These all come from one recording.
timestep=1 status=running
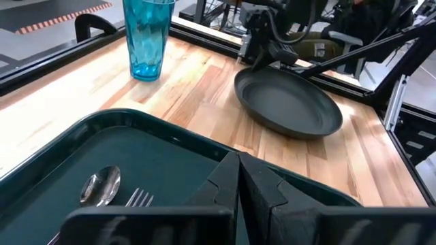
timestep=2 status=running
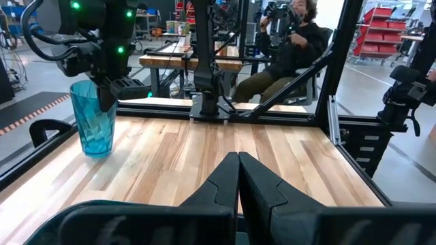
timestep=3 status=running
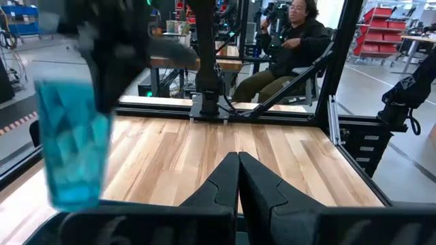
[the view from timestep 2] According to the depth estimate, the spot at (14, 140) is 84.9 inches from the camera.
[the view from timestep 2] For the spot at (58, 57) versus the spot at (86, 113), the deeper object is the spot at (86, 113).
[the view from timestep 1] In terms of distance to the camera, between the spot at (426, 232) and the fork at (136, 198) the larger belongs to the fork at (136, 198).
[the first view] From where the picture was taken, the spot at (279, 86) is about 23.0 inches away.
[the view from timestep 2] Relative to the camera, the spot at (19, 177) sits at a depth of 17.6 inches.
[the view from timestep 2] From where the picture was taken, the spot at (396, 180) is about 78.5 inches away.
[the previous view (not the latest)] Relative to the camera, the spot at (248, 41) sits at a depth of 89.5 inches.
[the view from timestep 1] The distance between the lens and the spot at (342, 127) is 20.8 inches.
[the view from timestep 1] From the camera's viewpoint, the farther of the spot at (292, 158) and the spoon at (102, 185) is the spot at (292, 158).
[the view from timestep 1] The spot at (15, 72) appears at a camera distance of 14.3 inches.
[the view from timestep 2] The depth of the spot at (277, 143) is 24.8 inches.
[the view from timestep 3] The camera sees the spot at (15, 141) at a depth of 84.2 inches.
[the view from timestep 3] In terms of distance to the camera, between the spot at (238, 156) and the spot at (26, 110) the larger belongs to the spot at (26, 110).
